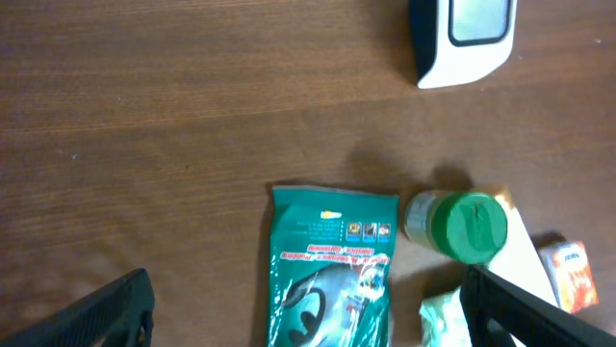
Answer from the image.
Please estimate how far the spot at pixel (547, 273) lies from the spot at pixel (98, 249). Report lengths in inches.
19.9 in.
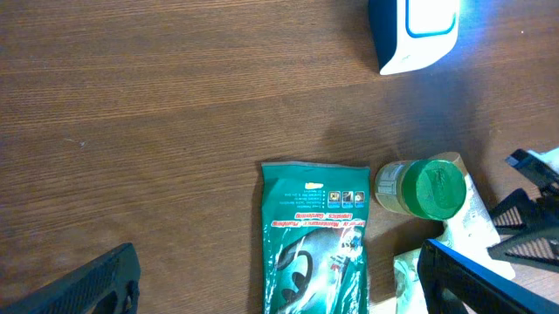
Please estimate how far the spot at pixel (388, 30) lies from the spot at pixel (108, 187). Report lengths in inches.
14.8 in.
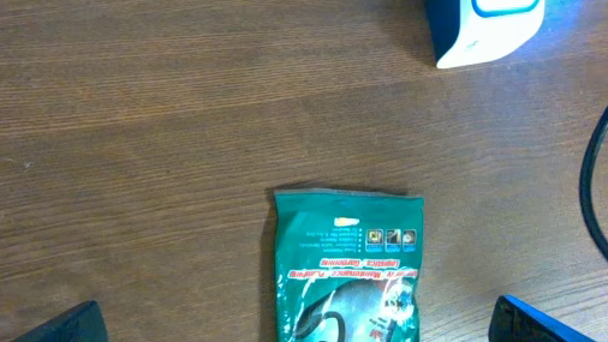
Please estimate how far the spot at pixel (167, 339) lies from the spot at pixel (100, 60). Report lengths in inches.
9.3 in.
